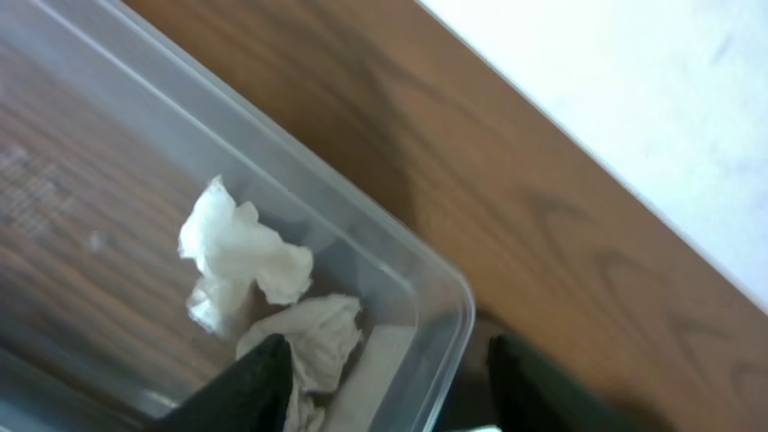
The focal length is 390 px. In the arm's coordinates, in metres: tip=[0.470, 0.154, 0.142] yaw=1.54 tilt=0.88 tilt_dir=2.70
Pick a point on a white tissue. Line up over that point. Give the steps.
White tissue: at (329, 322)
Spot straight below the gripper: (272, 351)
Error right in the image ≈ 0.025 m
Error up in the image ≈ 0.015 m
Image right, in the arm's axes = (cos(yaw), sin(yaw)) = (cos(1.54), sin(1.54)) = (0.031, 1.000)
Image up, in the arm's axes = (-sin(yaw), cos(yaw)) = (-1.000, 0.031)
Move = error right · image right + error up · image up = 0.025 · (0.031, 1.000) + 0.015 · (-1.000, 0.031) = (-0.014, 0.025) m
Goal = tip + move = (0.470, 0.154) + (-0.014, 0.025) = (0.456, 0.179) m
Length of the move = √((-0.014)² + 0.025²) = 0.029 m
Lined up before the move (within 0.02 m)? 0.029 ≥ 0.02, so no
